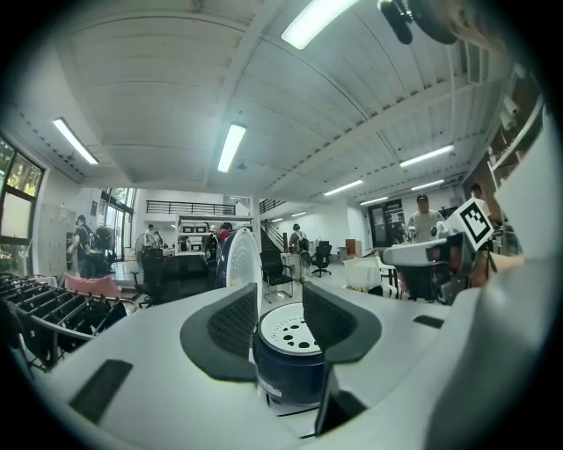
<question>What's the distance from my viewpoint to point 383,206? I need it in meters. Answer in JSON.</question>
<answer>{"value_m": 4.6}</answer>
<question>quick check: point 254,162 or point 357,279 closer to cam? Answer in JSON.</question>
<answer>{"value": "point 357,279"}</answer>
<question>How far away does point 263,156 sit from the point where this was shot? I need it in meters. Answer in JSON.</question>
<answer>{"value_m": 2.5}</answer>
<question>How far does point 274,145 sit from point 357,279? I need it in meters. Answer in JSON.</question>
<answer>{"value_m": 2.5}</answer>
